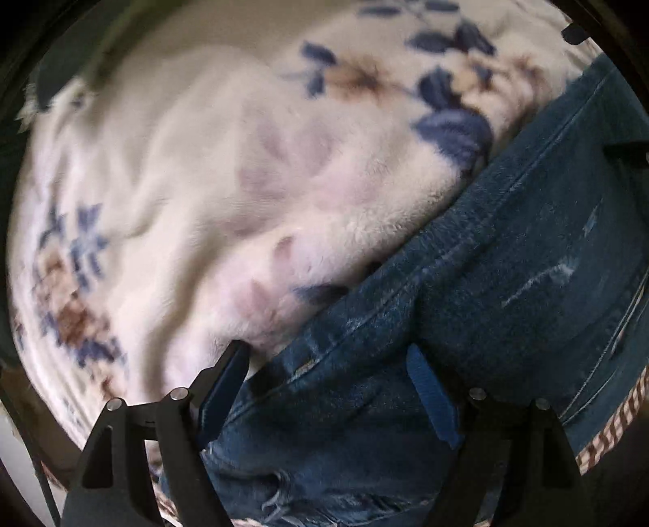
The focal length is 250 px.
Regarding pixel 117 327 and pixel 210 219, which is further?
pixel 117 327

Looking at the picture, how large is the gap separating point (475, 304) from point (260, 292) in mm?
90

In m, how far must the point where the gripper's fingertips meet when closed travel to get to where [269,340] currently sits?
0.038

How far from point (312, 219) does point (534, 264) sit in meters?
0.102

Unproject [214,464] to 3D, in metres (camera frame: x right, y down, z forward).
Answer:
(-0.069, 0.118, 0.109)

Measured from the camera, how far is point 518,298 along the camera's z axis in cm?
8.8

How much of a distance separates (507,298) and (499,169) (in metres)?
0.056

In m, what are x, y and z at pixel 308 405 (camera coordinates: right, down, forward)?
(-0.008, 0.061, 0.104)

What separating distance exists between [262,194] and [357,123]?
4.5cm

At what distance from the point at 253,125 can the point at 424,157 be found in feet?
0.218

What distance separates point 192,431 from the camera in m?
0.056

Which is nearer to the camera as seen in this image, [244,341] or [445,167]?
[445,167]

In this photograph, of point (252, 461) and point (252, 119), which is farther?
point (252, 461)

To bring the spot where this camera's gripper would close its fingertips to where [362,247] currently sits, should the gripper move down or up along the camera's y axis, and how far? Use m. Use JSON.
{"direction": "up", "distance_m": 0.045}

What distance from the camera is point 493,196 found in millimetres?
81

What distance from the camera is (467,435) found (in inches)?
2.02

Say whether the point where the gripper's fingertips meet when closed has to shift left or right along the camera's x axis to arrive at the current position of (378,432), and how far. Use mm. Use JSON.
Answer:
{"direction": "right", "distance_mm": 27}

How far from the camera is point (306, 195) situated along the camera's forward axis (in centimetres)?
8.9

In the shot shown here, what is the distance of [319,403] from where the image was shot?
4.09 inches

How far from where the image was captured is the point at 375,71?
70 millimetres

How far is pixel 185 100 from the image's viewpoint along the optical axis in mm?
77

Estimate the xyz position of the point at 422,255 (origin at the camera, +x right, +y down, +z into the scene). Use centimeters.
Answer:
(3.7, -0.8, 9.0)

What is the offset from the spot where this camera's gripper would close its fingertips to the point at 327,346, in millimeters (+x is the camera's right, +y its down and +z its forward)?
(1, -6, -33)

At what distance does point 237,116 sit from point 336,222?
0.059m

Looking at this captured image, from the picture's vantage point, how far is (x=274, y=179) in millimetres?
86
